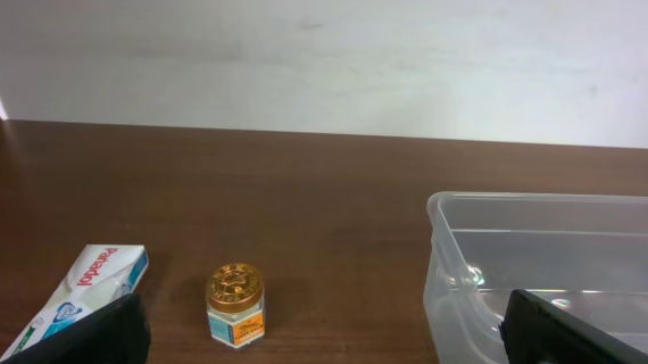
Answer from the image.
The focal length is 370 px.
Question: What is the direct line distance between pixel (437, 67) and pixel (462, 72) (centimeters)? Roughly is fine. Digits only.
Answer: 4

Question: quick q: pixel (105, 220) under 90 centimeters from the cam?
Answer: yes

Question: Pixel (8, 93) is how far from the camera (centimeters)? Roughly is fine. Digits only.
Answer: 62

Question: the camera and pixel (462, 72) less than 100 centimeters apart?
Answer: yes

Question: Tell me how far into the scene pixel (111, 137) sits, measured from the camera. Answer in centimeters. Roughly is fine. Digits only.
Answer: 59

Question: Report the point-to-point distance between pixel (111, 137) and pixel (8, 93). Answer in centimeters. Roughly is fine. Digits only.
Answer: 21

